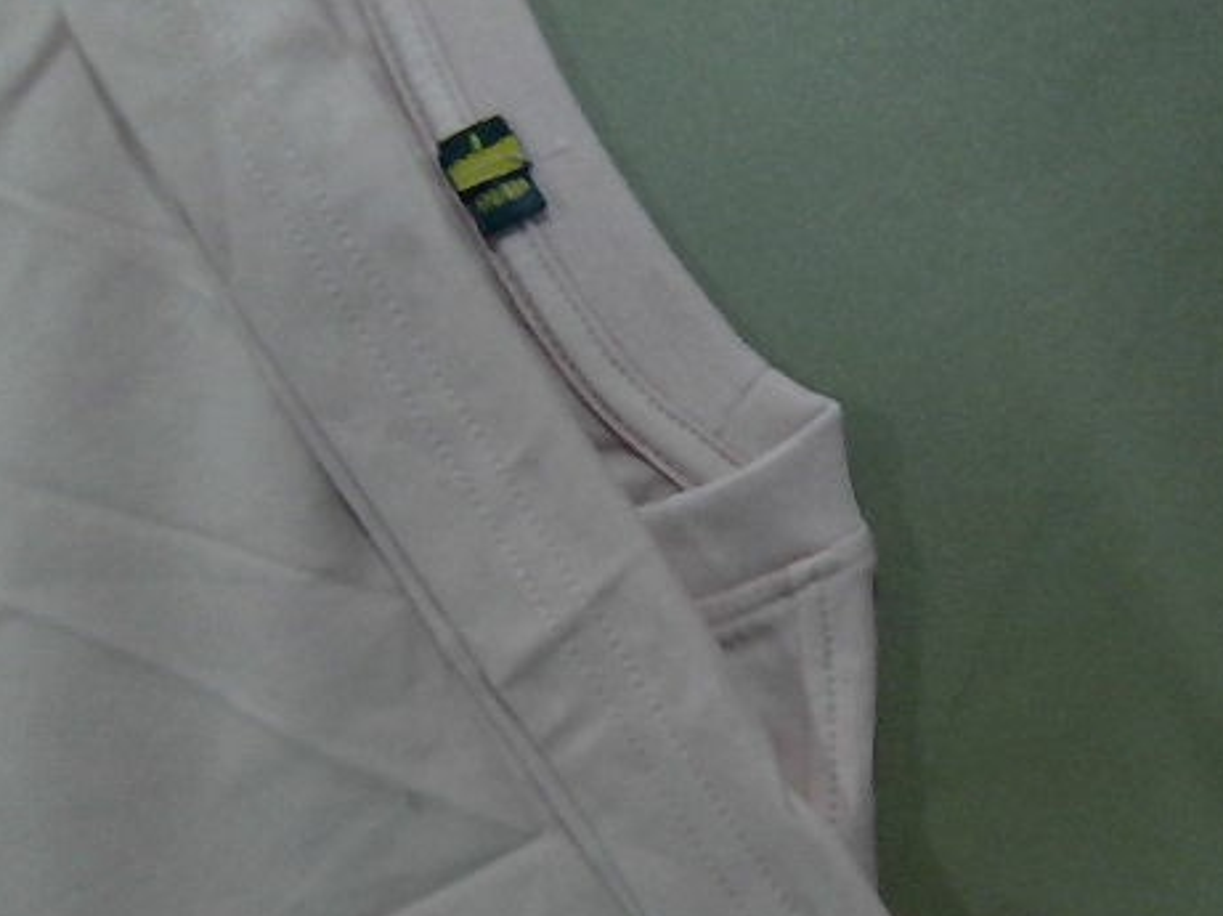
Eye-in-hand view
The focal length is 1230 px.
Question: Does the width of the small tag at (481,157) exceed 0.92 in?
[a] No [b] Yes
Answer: [a]

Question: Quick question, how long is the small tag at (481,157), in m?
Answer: 0.016 m

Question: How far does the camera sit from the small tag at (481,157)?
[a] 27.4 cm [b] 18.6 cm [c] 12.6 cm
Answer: [b]

